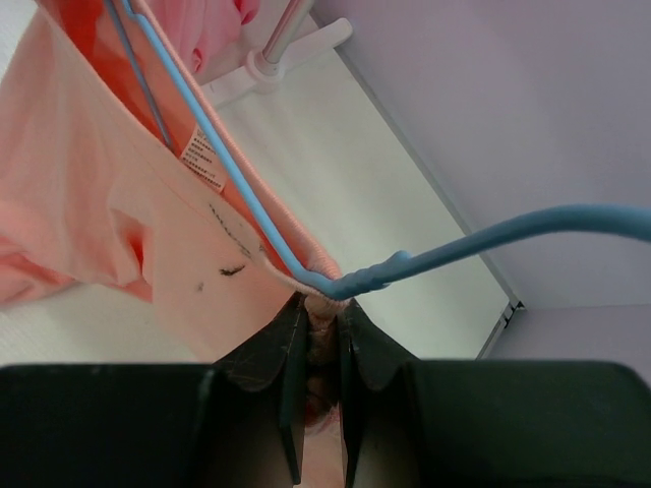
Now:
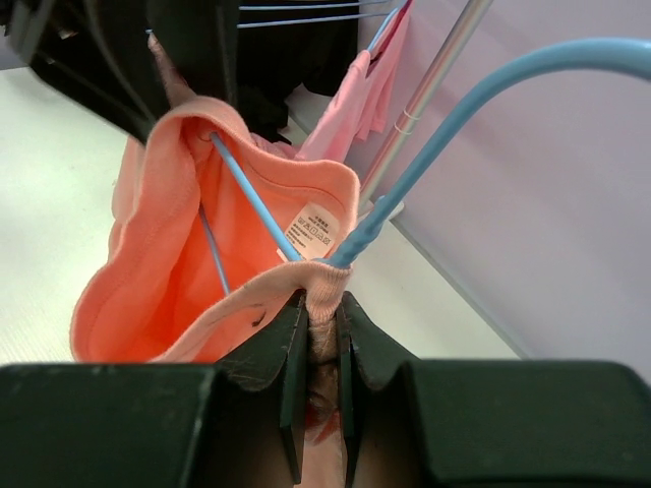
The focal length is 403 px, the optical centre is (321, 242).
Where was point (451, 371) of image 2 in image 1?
on the gripper
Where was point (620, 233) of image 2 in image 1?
[576, 88]
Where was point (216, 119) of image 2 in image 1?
out of view
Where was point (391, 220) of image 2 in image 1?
[335, 47]
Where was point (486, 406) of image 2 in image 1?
on the gripper
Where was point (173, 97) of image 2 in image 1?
out of view
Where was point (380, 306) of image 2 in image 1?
[312, 148]
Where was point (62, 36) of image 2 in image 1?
out of view
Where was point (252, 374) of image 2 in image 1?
on the gripper
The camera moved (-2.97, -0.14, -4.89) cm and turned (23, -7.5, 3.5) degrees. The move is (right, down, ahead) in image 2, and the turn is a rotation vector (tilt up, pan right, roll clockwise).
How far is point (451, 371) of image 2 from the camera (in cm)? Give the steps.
Same point in image 1: it moves with the camera, so can't triangulate
Estimated depth ≈ 3.4 cm
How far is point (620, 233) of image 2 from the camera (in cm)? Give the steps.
Same point in image 1: (576, 88)
Lens distortion: small
With the camera's turn undone = (576, 88) rotated by (-23, 7.5, -3.5) degrees = (627, 234)
Disparity in x = 627 - 620 = 7 px, too small to triangulate
Estimated depth ≈ 54.5 cm
